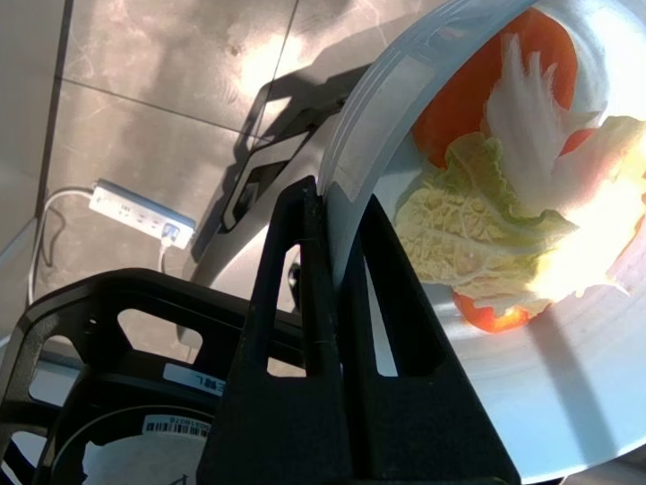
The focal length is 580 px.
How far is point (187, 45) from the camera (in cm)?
101.7
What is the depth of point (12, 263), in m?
1.022
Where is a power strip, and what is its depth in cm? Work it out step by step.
Pixel: (117, 203)
Edges: (93, 192), (192, 237)
Apparent size = sqrt((192 - 93)**2 + (237 - 192)**2) = 109 px
Physical size ~ 21.0 cm
Distance = focal length * physical size / apparent size = 580 * 21.0 / 109 = 111.7 cm
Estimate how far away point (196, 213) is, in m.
1.176
